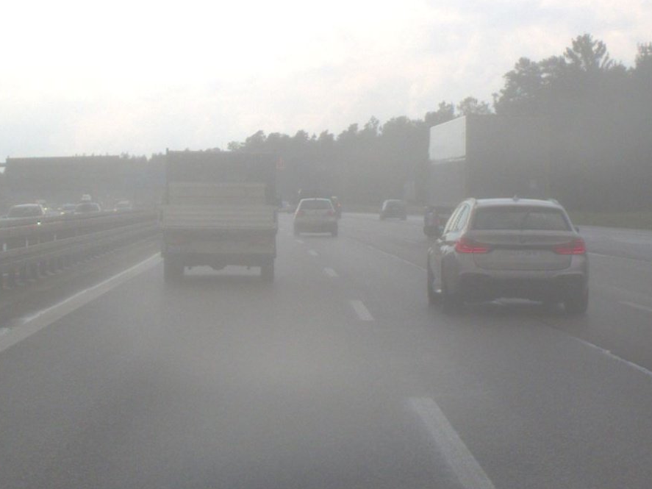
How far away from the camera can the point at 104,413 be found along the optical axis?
17.2m

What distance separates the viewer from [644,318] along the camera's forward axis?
29.9 m

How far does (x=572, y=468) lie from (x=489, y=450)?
96 centimetres

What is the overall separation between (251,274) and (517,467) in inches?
1130

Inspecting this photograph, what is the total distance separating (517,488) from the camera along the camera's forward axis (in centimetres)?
1305

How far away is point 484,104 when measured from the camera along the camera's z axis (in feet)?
246

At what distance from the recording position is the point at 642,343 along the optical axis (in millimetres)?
29925

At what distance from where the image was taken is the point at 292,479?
13.5m

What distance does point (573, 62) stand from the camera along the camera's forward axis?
247ft

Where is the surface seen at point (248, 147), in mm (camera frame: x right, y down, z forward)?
(-1384, -1719, 44955)

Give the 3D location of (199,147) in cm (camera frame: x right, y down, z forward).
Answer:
(-226, -172, 4495)

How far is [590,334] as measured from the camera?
1183 inches

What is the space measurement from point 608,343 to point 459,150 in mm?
45499

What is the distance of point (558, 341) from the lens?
98.6 ft

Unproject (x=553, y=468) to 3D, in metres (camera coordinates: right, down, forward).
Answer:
(1.24, 1.21, 13.72)

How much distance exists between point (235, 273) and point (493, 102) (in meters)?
33.7
